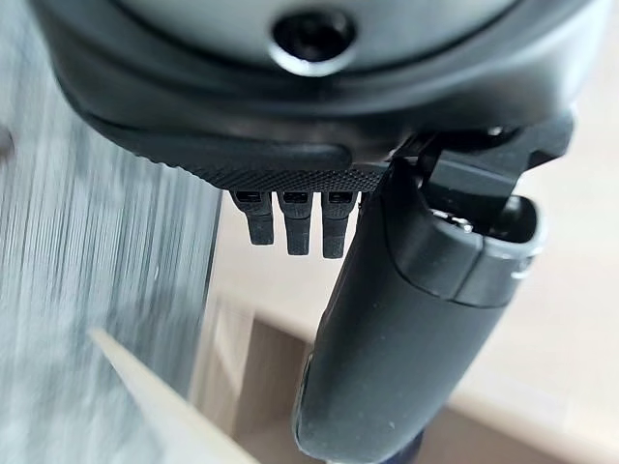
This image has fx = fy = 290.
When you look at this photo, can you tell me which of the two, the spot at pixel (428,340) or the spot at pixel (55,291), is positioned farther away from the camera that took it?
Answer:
spot at pixel (55,291)
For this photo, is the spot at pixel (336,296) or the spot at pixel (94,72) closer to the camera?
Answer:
spot at pixel (94,72)
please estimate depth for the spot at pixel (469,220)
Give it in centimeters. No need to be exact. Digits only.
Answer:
6
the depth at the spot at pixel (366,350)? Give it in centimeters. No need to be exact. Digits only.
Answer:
7
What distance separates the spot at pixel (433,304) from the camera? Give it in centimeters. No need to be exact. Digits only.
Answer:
6
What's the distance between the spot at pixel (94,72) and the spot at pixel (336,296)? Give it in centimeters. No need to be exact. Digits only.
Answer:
7
